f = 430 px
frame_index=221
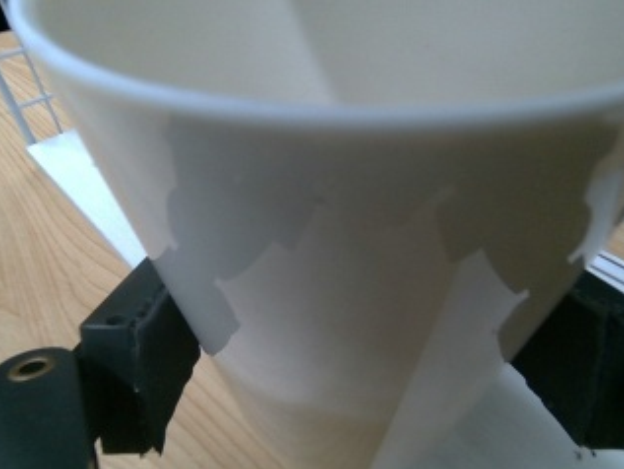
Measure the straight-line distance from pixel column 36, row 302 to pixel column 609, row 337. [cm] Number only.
20.4
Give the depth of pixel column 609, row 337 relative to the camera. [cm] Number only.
6.6
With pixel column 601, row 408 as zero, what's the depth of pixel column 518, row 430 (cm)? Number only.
6.5
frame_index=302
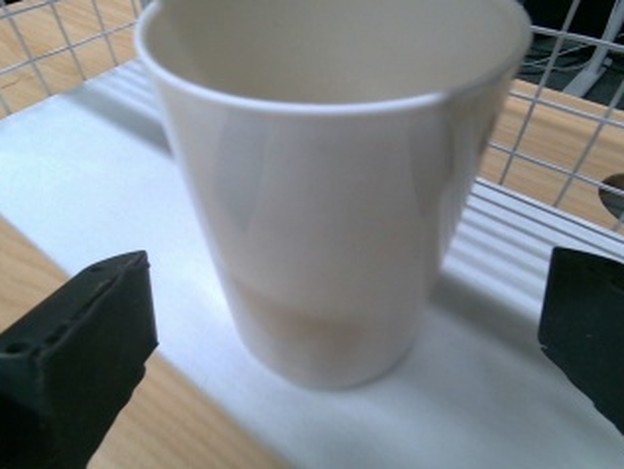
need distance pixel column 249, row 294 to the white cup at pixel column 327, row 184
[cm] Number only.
4.9
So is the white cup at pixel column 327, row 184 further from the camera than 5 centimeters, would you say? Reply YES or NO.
YES
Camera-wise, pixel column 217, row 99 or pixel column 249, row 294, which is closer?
pixel column 217, row 99
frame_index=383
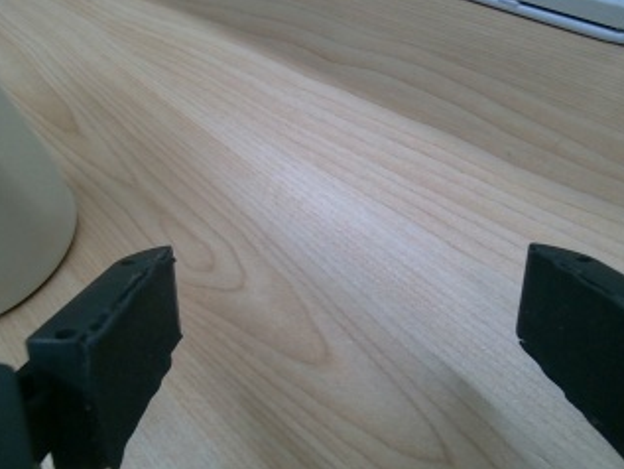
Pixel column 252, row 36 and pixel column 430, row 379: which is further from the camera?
pixel column 252, row 36
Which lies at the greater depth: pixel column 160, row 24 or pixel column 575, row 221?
pixel column 160, row 24
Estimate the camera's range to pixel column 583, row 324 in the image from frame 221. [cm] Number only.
7.0
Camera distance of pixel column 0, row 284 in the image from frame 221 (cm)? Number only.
19.0
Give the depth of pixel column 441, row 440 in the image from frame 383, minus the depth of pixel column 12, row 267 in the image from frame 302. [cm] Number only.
-8.3
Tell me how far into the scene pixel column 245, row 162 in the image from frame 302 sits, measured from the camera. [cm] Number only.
6.8
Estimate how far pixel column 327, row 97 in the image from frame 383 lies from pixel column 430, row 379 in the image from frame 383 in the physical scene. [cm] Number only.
12.6
